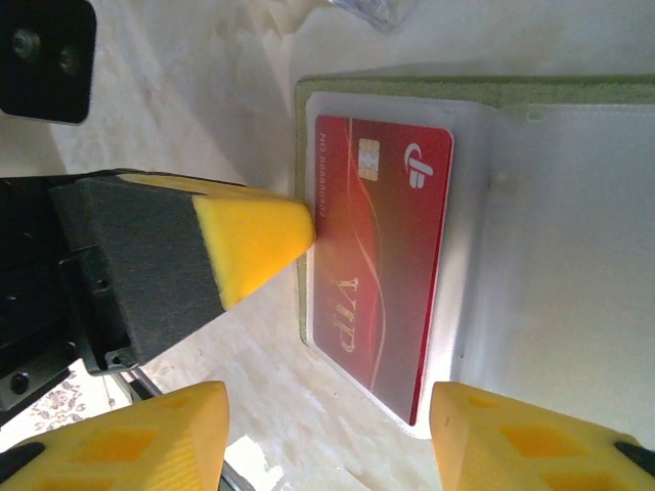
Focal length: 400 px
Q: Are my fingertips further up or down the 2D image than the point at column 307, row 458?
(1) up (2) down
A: 1
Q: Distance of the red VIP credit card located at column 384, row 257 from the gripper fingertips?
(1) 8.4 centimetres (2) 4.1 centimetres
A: 2
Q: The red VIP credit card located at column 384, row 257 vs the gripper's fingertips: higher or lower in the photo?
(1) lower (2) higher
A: 2
